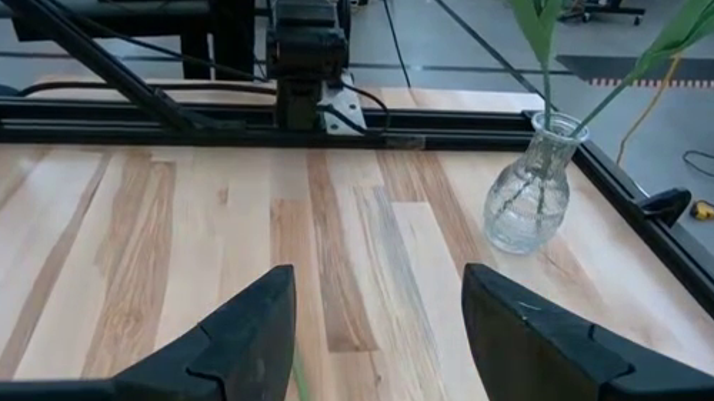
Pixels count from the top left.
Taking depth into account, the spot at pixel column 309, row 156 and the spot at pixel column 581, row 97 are 299 cm apart.
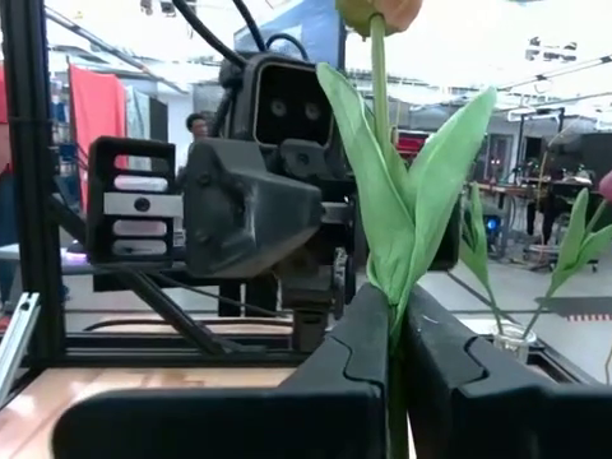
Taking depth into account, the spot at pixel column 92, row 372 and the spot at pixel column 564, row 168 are 540 cm apart.
